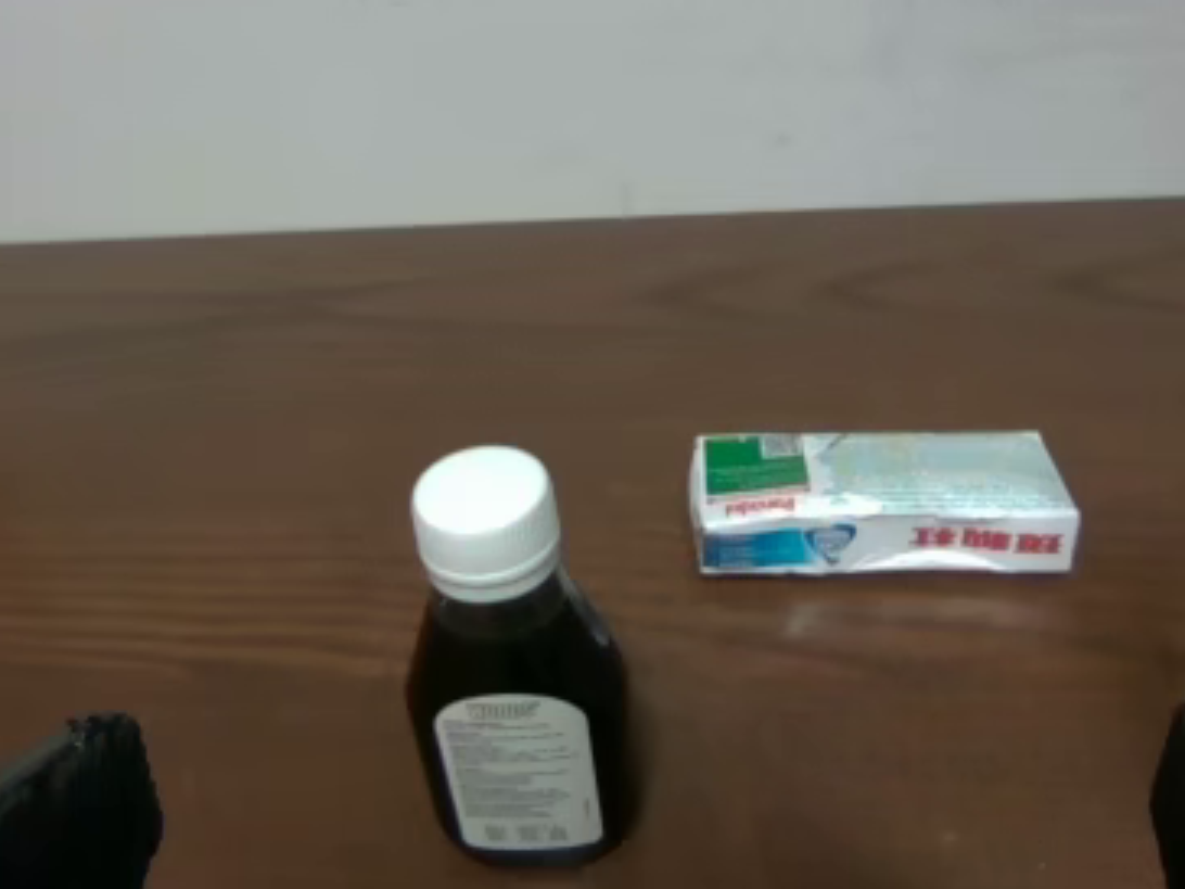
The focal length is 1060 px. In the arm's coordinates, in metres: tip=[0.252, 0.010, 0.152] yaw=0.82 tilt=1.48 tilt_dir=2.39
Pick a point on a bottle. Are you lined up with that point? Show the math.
Bottle: at (515, 682)
Spot straight below the gripper: below the image
Gap right in the image ≈ -0.029 m
Gap up in the image ≈ 0.101 m
Image right, in the arm's axes = (cos(yaw), sin(yaw)) = (cos(0.82), sin(0.82)) = (0.682, 0.731)
Image up, in the arm's axes = (-sin(yaw), cos(yaw)) = (-0.731, 0.682)
Move = gap right × image right + gap up × image up = -0.029 × (0.682, 0.731) + 0.101 × (-0.731, 0.682) = (-0.094, 0.048) m
New position = tip + move = (0.252, 0.010) + (-0.094, 0.048) = (0.158, 0.058) m
Distance to move = √((-0.094)² + 0.048²) = 0.106 m
Lined up (within 0.02 m)? 0.106 ≥ 0.02, so no
